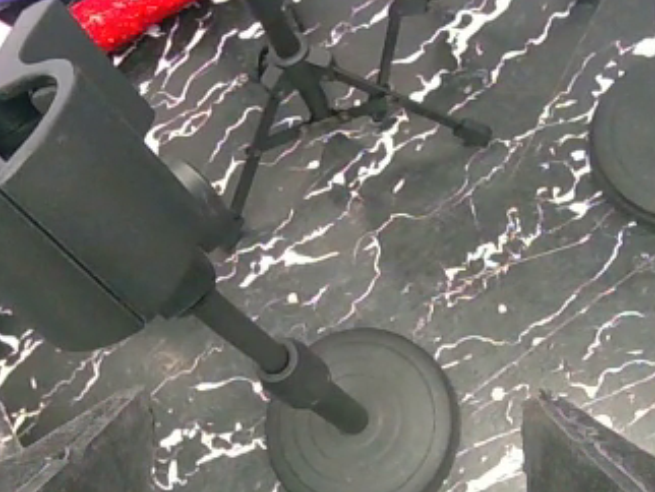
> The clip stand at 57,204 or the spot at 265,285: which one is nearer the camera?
clip stand at 57,204
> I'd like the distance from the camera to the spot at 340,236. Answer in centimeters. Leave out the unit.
49.6
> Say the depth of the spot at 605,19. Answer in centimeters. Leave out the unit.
50.3
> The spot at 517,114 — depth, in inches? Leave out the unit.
19.5
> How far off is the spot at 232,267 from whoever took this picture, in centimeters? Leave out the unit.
51.0
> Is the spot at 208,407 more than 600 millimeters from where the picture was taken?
No
